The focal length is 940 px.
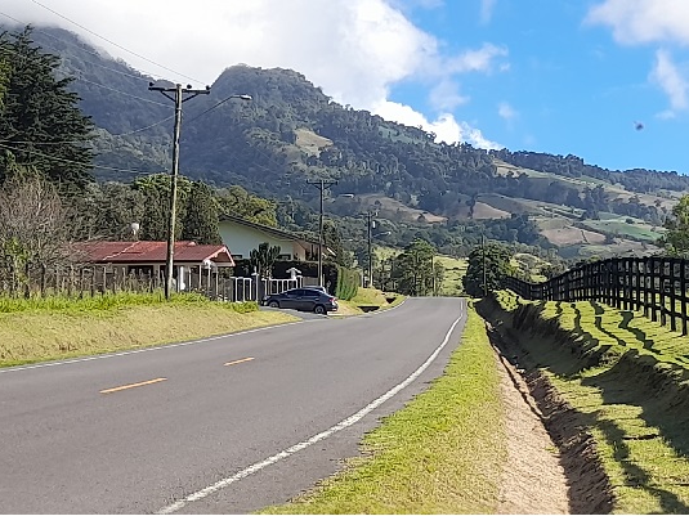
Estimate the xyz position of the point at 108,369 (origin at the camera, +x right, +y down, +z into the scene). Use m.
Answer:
(-4.53, 2.15, 18.26)

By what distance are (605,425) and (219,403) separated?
17.4 ft

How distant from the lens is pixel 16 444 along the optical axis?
9.76 metres

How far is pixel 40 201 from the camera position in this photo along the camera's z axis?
46.1m

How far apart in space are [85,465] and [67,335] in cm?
1643

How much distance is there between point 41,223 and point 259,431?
36.5m

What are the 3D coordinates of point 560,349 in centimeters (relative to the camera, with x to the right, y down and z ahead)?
(488, 206, 2116)

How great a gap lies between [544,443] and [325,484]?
4.48 metres

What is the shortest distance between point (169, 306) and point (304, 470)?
25208mm

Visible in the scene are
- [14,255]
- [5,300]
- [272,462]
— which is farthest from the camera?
[14,255]

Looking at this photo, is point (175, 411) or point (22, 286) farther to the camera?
point (22, 286)

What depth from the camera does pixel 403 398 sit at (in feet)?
46.3

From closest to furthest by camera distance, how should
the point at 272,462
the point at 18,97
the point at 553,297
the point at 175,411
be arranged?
the point at 272,462 → the point at 175,411 → the point at 553,297 → the point at 18,97

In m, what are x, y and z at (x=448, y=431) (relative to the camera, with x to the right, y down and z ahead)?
(1.18, 1.97, 10.65)

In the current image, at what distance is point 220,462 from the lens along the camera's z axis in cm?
902

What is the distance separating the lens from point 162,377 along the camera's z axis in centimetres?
1660

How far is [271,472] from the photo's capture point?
8.60 metres

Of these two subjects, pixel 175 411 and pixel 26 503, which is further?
pixel 175 411

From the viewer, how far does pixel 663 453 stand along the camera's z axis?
29.4 feet

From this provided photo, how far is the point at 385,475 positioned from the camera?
8189 mm

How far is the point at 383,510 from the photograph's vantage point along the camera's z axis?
6.91 metres

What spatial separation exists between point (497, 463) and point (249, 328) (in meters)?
27.2

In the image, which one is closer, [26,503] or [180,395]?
[26,503]
